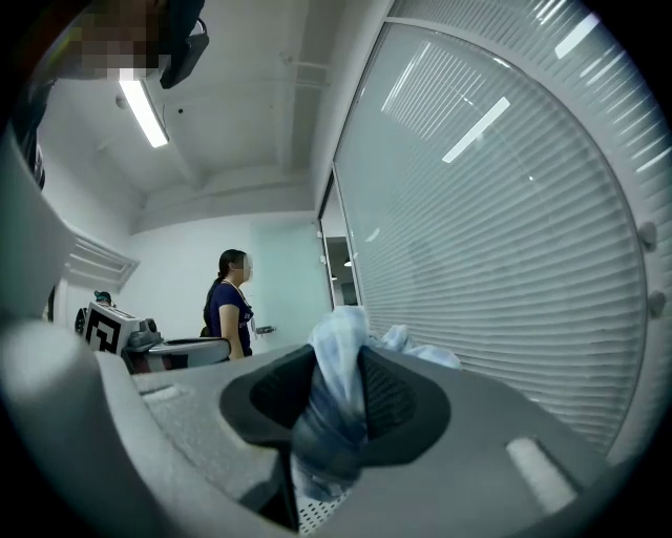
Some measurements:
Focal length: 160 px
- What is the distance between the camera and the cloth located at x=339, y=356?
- 9.4cm
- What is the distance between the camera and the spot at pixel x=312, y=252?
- 205.9cm
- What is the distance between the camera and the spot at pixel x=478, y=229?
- 32.3cm
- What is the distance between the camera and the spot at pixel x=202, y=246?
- 173.6cm
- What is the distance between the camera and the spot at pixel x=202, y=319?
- 154.4cm
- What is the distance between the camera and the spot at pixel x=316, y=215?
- 221.5cm
